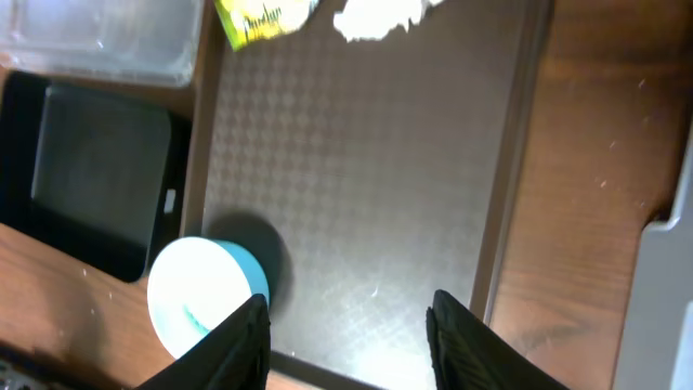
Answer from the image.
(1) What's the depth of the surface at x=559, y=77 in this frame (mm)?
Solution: I'd estimate 257 millimeters.
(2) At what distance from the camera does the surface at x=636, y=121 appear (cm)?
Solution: Close to 24.2 centimeters.
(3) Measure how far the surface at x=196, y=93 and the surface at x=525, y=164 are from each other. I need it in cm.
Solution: 31.7 centimeters
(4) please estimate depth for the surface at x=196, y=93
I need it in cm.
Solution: 36.2 centimeters.
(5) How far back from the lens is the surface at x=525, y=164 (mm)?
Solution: It's 266 millimeters away.
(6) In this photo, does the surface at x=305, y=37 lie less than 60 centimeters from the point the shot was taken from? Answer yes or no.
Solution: yes
